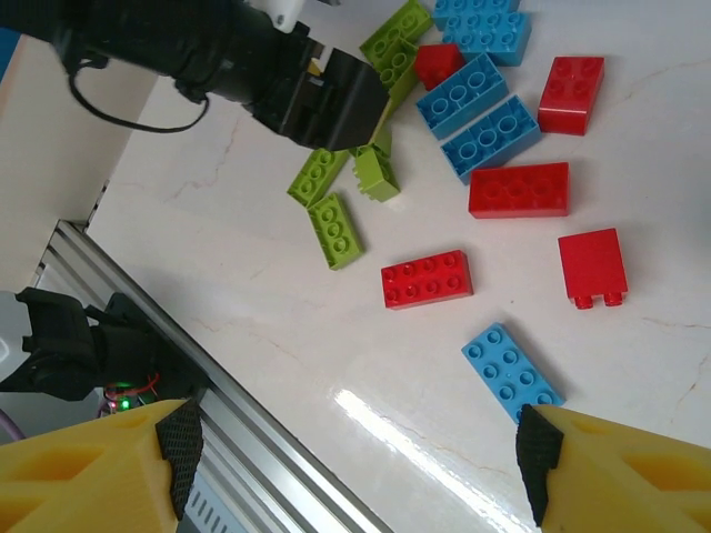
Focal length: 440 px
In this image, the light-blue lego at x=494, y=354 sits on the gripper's right.
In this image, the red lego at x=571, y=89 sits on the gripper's right.
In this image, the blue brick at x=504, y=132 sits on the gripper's right.
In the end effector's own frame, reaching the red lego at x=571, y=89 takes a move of 0.144 meters right, 0.048 meters up and 0.248 meters forward.
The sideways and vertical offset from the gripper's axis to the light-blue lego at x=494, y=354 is 0.090 meters right and 0.108 meters down.
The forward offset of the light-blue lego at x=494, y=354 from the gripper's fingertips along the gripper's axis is 0.162 meters.
